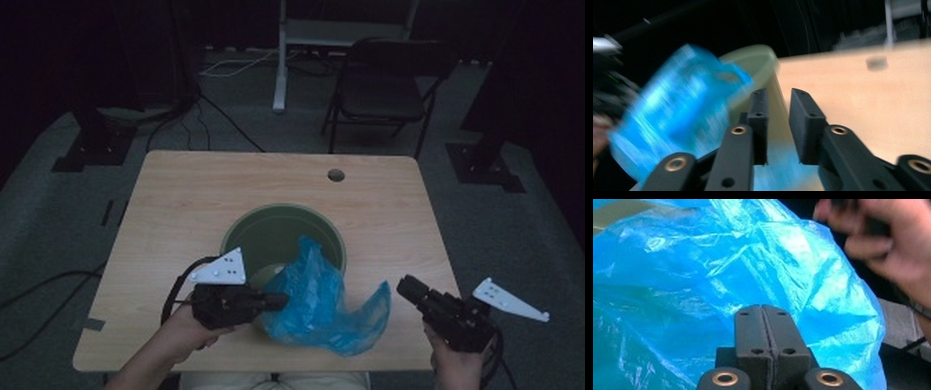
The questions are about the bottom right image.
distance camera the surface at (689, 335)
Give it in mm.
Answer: Approximately 114 millimeters
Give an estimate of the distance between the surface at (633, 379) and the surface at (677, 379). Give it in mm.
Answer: Approximately 18 millimeters
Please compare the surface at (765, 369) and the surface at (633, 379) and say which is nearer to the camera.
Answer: The surface at (765, 369)
